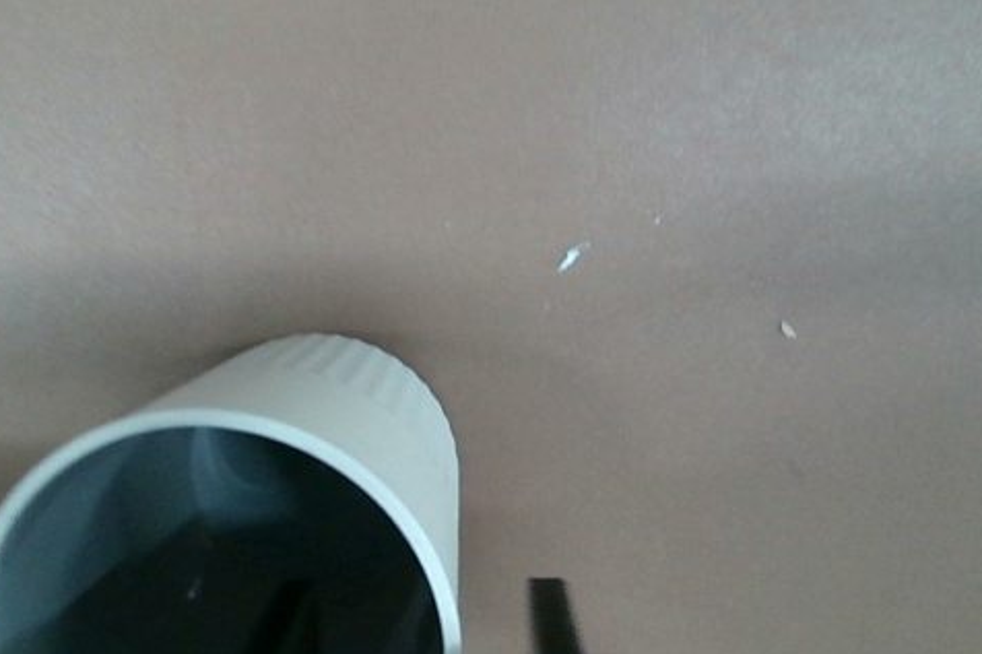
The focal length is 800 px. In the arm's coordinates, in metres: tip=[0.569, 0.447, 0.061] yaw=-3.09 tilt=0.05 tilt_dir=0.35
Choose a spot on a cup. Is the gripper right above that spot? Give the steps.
Cup: at (118, 541)
Spot straight below the gripper: (420, 619)
Gap right in the image ~ -0.066 m
Gap up in the image ~ 0.013 m
Image right, in the arm's axes = (cos(yaw), sin(yaw)) = (cos(-3.09), sin(-3.09)) = (-0.999, -0.052)
Image up, in the arm's axes = (-sin(yaw), cos(yaw)) = (0.052, -0.999)
Move = gap right * image right + gap up * image up = -0.066 * (-0.999, -0.052) + 0.013 * (0.052, -0.999) = (0.067, -0.010) m
Goal = tip + move = (0.569, 0.447) + (0.067, -0.010) = (0.636, 0.437) m
Length of the move = sqrt(0.067**2 + (-0.010)**2) = 0.068 m
Lined up (within 0.02 m)? 0.068 >= 0.02, so no
